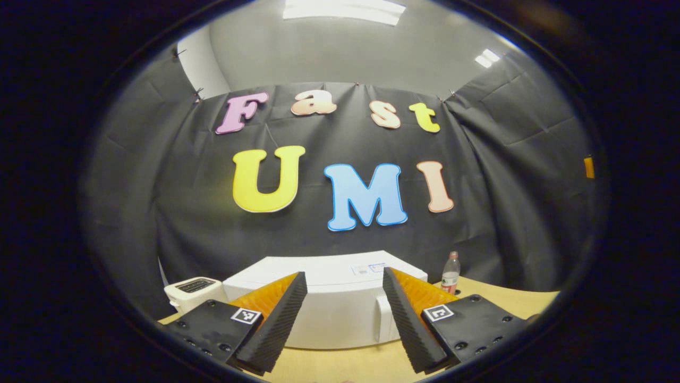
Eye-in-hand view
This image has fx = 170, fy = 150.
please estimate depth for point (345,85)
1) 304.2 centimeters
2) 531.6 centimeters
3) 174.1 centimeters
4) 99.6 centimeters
4) 99.6 centimeters
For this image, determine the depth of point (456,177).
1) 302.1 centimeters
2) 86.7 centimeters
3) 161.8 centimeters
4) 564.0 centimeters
2) 86.7 centimeters
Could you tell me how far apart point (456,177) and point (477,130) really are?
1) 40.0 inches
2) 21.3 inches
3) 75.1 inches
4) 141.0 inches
2) 21.3 inches
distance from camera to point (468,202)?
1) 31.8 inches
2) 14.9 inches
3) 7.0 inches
1) 31.8 inches
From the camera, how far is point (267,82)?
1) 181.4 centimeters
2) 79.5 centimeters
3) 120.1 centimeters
1) 181.4 centimeters
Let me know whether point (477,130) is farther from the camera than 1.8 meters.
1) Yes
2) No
2) No
